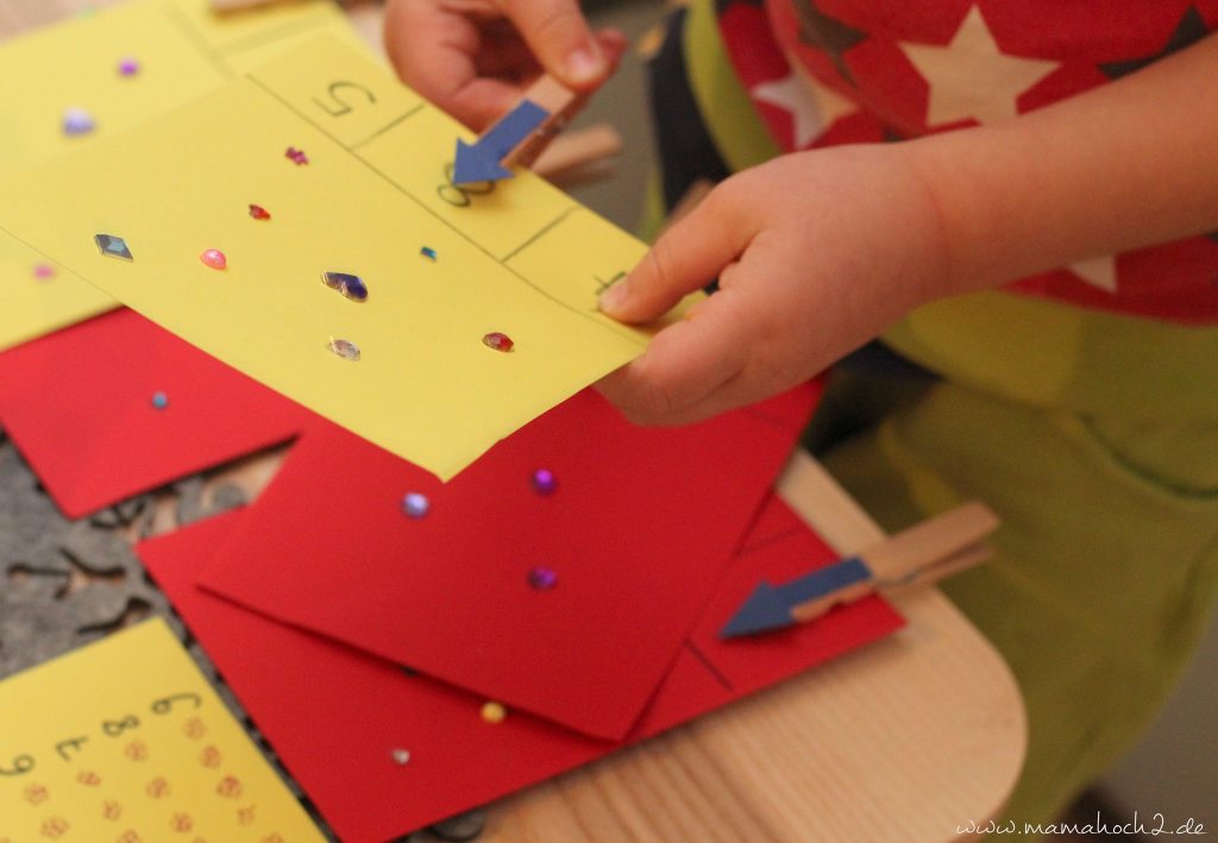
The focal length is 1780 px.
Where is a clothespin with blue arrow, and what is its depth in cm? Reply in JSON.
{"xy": [872, 571], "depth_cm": 47.9}
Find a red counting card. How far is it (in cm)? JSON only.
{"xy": [519, 547], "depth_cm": 47.1}
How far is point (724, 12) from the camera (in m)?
0.580
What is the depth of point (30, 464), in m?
0.477
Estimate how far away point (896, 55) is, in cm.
49.6
